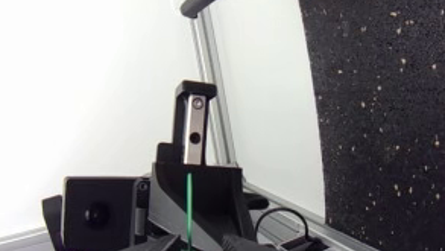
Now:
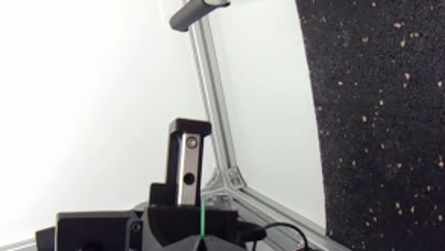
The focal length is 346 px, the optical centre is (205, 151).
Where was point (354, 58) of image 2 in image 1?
[353, 47]
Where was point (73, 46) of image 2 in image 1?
[79, 40]
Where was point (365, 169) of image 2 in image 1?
[364, 154]
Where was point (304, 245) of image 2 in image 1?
[304, 234]
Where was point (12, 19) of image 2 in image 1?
[20, 11]
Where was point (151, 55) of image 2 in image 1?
[154, 51]
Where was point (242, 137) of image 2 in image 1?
[241, 133]
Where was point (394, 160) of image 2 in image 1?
[392, 143]
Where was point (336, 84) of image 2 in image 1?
[336, 73]
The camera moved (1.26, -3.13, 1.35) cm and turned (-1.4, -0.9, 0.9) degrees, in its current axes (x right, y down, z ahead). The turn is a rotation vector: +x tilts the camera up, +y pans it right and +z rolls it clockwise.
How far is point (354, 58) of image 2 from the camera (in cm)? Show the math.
In image 1: (353, 47)
Lens distortion: too large to triangulate
Depth by eye: about 35.2 cm
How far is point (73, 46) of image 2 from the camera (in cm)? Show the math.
In image 1: (79, 40)
Lens distortion: too large to triangulate
Depth by eye: about 69.5 cm
